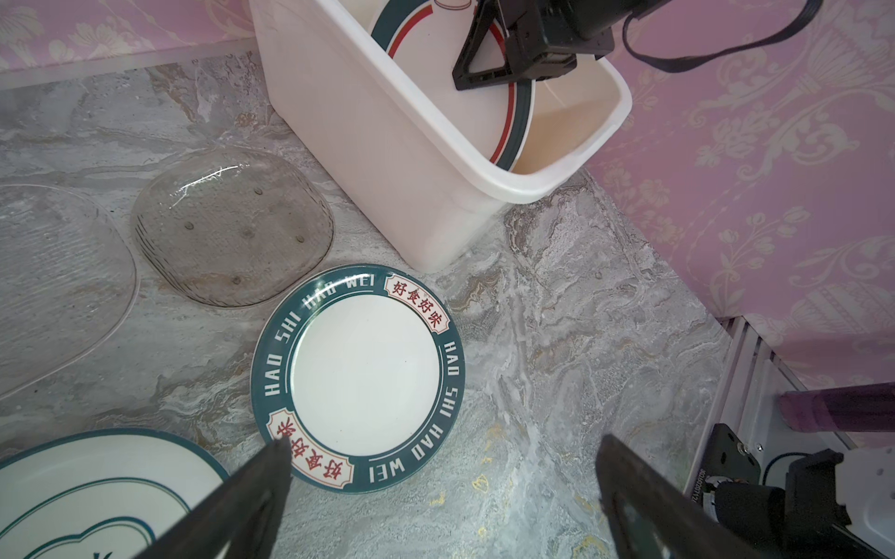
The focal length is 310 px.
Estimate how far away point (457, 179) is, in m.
0.209
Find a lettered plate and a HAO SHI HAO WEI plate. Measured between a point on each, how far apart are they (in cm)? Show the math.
Lettered plate: pixel (94, 492), depth ≈ 19.8 cm
HAO SHI HAO WEI plate: pixel (359, 369), depth ≈ 28.4 cm
Offset in the image plane ≈ 15.2 cm
Depth offset = 28.4 − 19.8 = 8.6 cm
Total distance = √(offset in the image plane² + depth offset²) = √(15.2² + 8.6²) = 17.5 cm
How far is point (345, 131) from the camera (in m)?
0.272
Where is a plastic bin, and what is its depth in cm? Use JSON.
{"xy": [411, 171], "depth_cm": 23.8}
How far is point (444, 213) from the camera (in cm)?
24.4
